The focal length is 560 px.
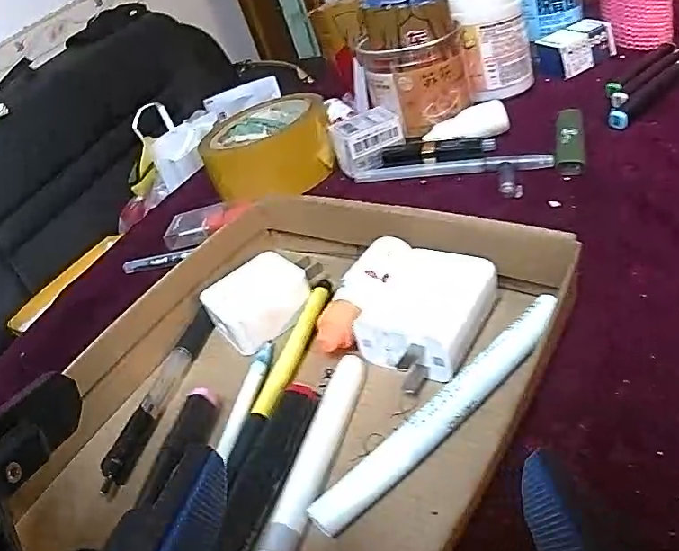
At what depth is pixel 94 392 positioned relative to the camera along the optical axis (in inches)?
10.82

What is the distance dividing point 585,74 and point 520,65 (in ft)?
0.246

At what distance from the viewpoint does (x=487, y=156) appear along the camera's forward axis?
0.386 metres

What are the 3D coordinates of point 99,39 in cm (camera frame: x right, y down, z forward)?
(-65.4, -64.2, 130.0)

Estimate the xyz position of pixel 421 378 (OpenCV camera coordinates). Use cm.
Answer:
(3.5, 4.4, 23.3)

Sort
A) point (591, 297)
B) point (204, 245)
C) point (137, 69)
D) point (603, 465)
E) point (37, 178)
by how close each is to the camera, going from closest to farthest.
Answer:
point (603, 465)
point (591, 297)
point (204, 245)
point (37, 178)
point (137, 69)

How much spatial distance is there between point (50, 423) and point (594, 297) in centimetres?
24.0

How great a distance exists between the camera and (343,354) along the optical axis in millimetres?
265

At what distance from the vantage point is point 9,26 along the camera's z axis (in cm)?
120.4

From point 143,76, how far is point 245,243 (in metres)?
1.196

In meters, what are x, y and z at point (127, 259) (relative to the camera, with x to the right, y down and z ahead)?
(-0.175, -0.015, 0.433)

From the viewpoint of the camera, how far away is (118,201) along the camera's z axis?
1222 mm

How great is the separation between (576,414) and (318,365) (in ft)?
0.402

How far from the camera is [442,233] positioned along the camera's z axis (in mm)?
276

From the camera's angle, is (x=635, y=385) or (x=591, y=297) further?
(x=591, y=297)

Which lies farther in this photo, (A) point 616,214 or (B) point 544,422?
(A) point 616,214

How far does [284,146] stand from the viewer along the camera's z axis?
407mm

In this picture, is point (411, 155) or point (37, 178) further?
point (37, 178)

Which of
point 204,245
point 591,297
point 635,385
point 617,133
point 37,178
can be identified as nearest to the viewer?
point 635,385

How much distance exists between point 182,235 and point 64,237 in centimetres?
86.8

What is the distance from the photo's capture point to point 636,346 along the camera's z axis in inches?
8.72

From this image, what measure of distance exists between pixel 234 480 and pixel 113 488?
0.242 ft

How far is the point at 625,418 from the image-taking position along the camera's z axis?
0.196m
